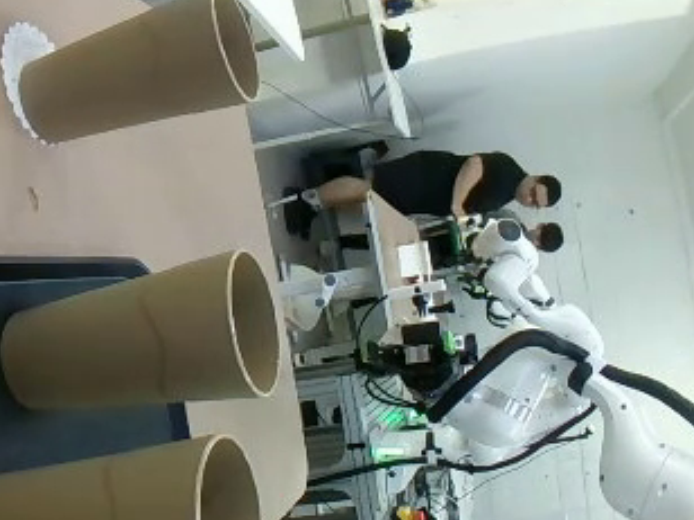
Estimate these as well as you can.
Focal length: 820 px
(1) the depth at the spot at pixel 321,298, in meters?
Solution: 2.763 m
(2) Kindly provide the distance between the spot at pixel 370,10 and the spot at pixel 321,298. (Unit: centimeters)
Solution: 158.8 cm
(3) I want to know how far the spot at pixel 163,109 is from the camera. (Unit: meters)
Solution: 0.541 m
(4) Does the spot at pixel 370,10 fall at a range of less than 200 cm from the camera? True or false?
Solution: False
